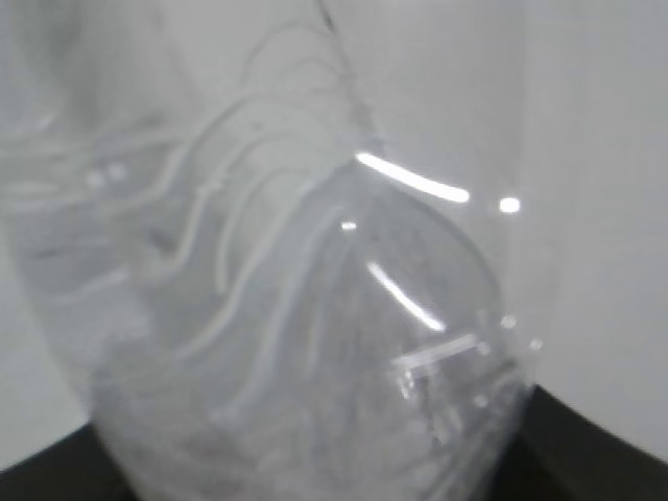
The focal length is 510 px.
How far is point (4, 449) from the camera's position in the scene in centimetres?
27.0

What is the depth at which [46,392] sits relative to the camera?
11.93 inches

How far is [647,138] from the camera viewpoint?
0.967ft
